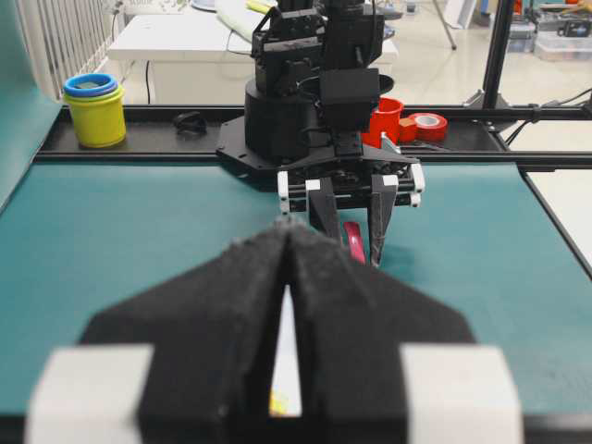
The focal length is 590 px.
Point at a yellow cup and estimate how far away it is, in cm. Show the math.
Location: (95, 111)
Opposite edges: (94, 97), (102, 147)
Apparent size = √((102 − 94)² + (147 − 97)²) = 51 px
Physical size ≈ 7.1 cm
Depth = focal length × physical size ÷ apparent size = 590 × 7.1 ÷ 51 = 82.1 cm
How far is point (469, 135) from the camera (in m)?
0.892
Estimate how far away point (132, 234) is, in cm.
64.7
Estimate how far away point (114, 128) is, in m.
0.820
